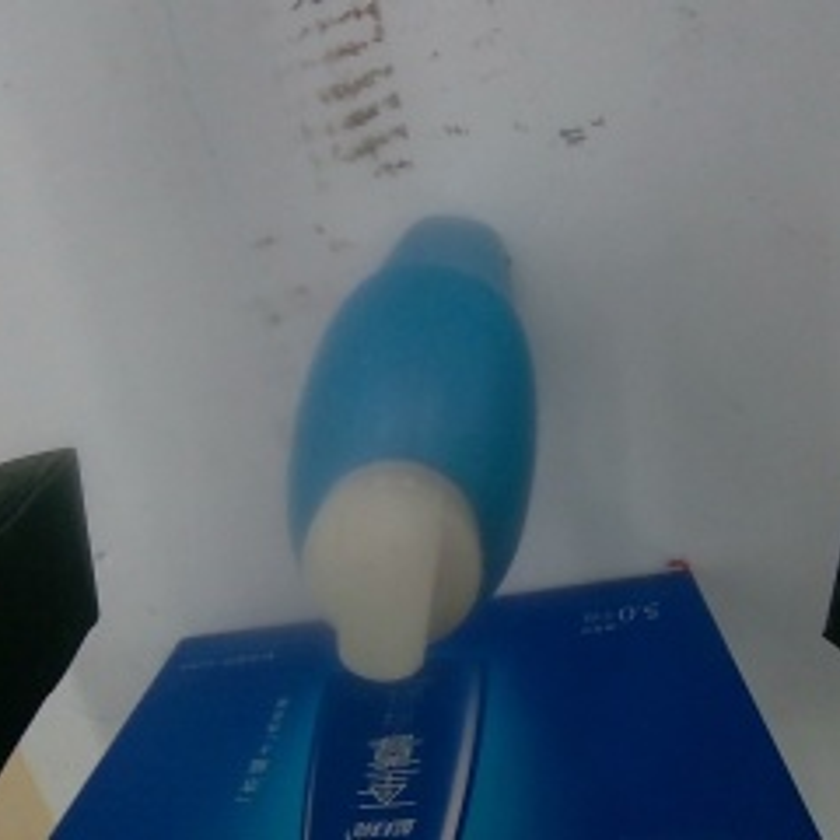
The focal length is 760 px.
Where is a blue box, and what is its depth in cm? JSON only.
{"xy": [568, 729], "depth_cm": 26.2}
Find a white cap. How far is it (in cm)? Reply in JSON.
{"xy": [393, 558], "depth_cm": 13.0}
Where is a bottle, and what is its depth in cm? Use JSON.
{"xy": [414, 428], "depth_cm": 14.7}
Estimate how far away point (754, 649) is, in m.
0.342
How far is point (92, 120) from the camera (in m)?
0.300
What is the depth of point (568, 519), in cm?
33.1
